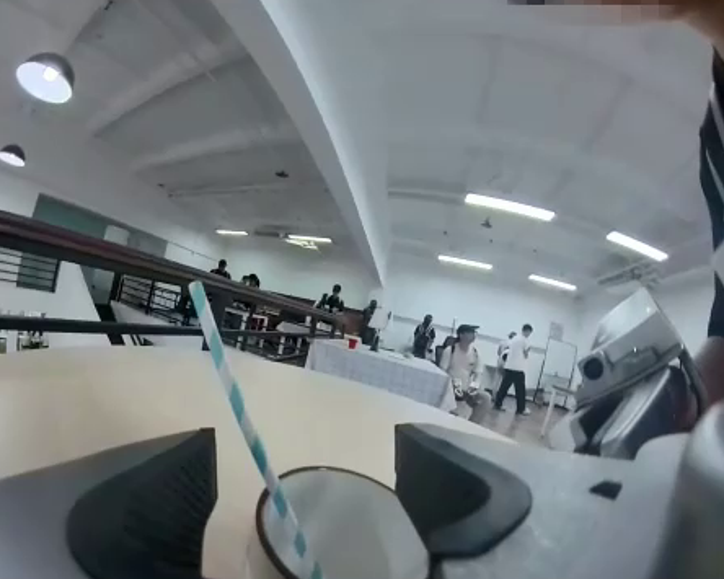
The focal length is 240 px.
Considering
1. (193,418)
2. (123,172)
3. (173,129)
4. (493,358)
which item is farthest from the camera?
(493,358)

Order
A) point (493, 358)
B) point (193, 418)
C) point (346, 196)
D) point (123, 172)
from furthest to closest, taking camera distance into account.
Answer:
1. point (493, 358)
2. point (123, 172)
3. point (346, 196)
4. point (193, 418)

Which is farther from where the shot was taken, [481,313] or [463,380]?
[481,313]

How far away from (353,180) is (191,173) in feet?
16.026

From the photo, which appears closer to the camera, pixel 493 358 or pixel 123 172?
pixel 123 172

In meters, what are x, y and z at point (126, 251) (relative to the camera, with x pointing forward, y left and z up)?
(0.473, 0.620, 0.117)

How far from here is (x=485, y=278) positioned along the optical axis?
6.700 meters

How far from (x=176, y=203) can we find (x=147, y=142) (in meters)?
2.546

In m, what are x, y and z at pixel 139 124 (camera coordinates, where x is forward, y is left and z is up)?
(2.946, 3.878, 3.236)

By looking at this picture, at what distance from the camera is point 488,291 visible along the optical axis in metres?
6.665

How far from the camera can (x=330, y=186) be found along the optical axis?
2319 millimetres

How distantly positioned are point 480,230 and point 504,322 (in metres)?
2.744

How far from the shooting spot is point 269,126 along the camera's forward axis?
11.105 ft

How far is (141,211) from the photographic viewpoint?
4.686m

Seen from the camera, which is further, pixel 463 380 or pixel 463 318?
pixel 463 318

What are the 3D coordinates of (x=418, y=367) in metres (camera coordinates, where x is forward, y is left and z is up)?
(1.605, -0.384, -0.512)

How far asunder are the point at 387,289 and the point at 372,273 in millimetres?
1116

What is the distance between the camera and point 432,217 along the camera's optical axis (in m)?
5.320

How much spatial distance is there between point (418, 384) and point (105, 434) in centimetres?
163.7

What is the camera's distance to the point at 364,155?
2.731 metres

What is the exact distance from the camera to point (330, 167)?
199.6cm

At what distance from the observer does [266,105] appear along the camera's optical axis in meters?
2.941

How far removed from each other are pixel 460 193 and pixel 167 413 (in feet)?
16.275
